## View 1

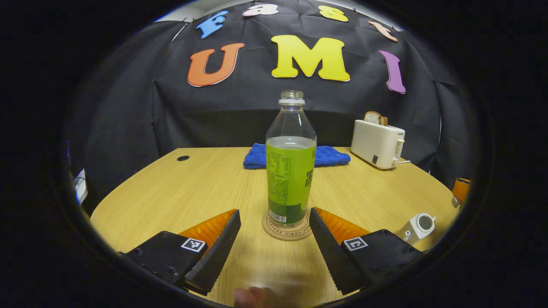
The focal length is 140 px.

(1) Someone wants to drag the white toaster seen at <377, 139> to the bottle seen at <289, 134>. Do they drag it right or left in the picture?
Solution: Left
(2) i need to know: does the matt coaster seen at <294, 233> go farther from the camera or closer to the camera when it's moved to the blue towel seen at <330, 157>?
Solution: Farther
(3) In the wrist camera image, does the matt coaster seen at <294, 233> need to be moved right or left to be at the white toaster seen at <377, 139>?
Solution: Right
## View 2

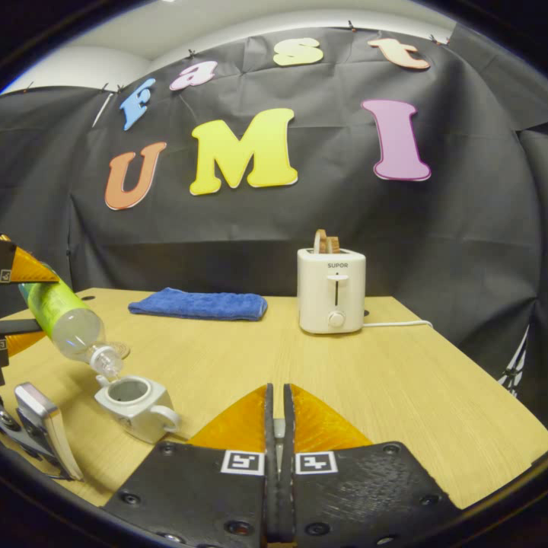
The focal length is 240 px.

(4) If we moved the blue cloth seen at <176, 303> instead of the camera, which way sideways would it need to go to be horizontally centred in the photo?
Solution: Right
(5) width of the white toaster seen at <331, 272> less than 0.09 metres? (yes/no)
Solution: No
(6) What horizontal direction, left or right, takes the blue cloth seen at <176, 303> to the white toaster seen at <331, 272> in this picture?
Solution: Right
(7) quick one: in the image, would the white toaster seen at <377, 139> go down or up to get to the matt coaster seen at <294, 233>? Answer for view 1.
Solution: Down
